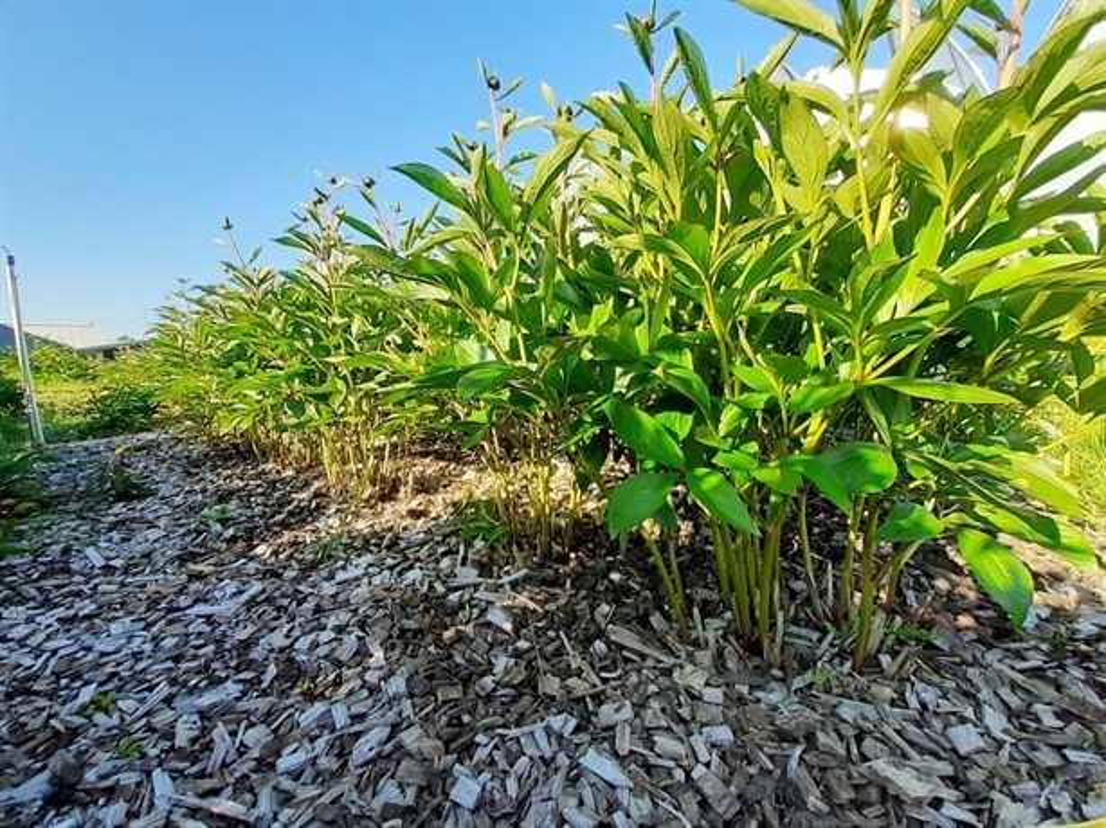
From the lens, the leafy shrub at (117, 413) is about 278.6 cm away.
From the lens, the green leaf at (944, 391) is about 43.4 cm away.
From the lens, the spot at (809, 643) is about 64.8 cm away.
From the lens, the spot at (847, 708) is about 58.4 cm away.
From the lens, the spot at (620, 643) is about 67.7 cm away.
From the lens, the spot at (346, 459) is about 133.4 cm away.
